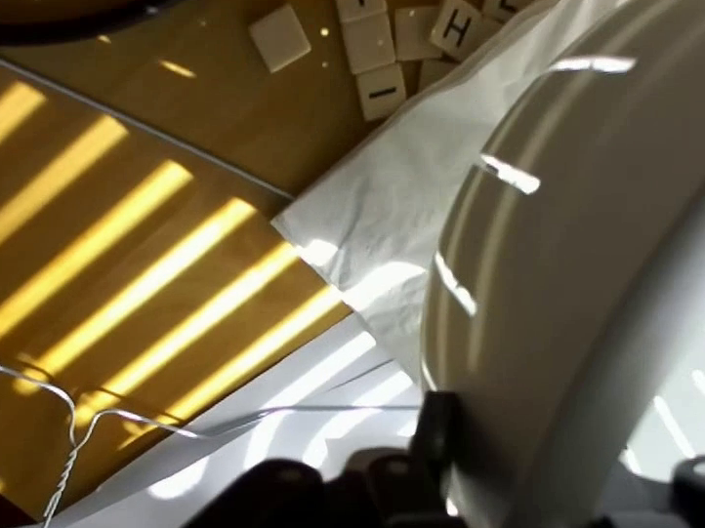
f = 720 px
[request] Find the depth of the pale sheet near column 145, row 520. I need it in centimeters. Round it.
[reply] 36 cm.
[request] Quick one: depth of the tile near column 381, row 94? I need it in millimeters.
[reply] 286 mm.
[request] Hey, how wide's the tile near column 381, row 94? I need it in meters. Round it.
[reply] 0.02 m.
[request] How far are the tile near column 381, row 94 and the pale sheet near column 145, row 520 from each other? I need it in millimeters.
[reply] 233 mm.
